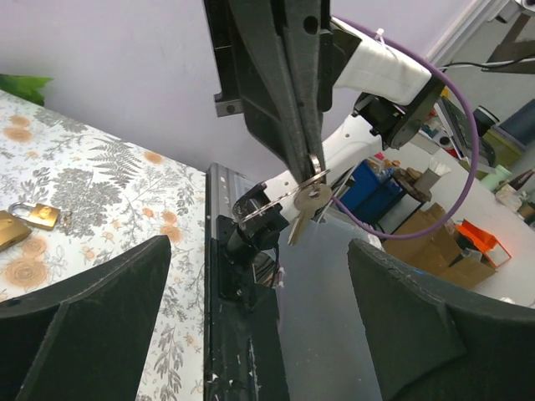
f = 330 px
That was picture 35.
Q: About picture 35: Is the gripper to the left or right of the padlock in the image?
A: right
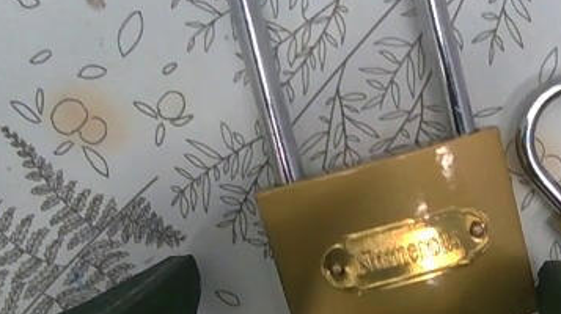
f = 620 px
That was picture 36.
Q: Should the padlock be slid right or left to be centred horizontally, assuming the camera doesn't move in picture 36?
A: left
